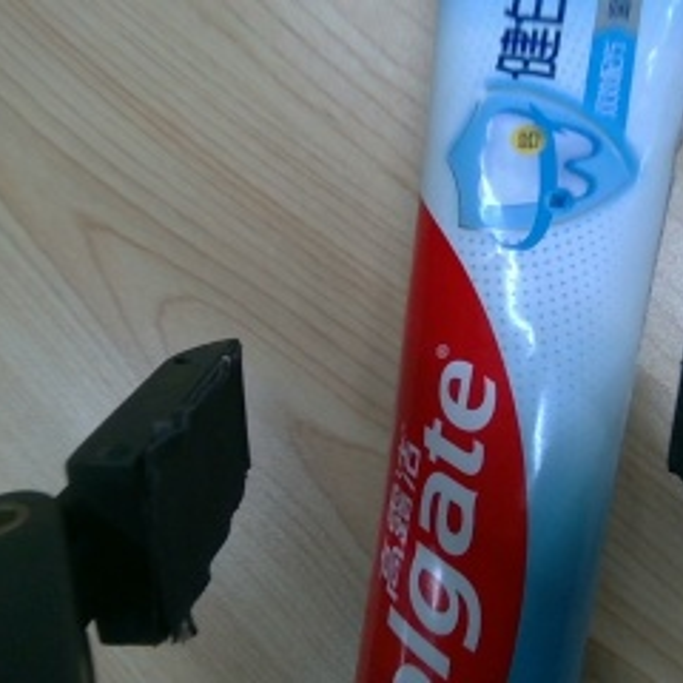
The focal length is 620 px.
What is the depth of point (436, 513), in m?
0.099
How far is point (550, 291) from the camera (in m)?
0.101
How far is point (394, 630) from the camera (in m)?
0.099
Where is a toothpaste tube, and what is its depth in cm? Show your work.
Position in the image: (516, 354)
Edge pixels: (408, 325), (637, 354)
Apparent size = √((637 − 408)² + (354 − 325)²) = 231 px
True size ≈ 3.9 cm
Distance from the camera = focal length × true size / apparent size = 620 × 3.9 / 231 = 10.5 cm
